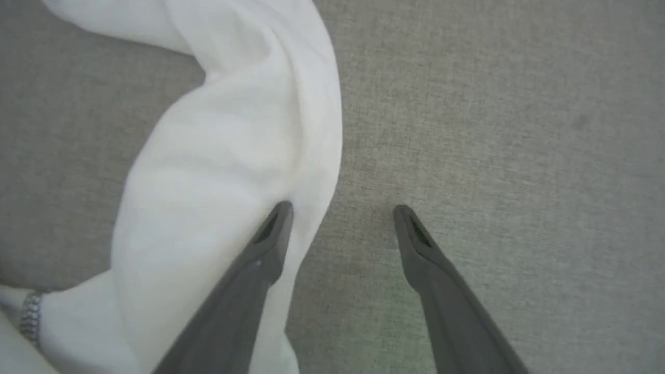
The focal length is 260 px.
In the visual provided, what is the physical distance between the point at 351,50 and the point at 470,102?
0.058 meters

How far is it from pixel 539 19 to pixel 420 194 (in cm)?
10.8

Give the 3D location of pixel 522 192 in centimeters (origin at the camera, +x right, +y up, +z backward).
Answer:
(8.3, -0.4, -11.1)

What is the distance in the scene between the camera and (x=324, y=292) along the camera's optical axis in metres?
0.107

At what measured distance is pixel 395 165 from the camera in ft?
0.367

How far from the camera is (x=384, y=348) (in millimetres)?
106

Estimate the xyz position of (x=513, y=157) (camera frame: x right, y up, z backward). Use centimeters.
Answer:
(8.0, 1.2, -11.2)

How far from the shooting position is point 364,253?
0.109 m

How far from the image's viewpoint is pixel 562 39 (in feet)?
0.401

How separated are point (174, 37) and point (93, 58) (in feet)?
0.126

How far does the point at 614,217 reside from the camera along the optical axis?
113 millimetres

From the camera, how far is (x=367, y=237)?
0.359 ft

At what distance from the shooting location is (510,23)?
0.120m

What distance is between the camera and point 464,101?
11.3 centimetres

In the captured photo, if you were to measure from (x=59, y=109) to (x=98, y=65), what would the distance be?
26 mm

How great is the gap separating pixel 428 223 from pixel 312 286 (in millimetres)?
56

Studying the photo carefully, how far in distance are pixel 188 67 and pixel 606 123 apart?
199mm

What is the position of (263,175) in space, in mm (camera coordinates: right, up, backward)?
(-30, 4, -112)
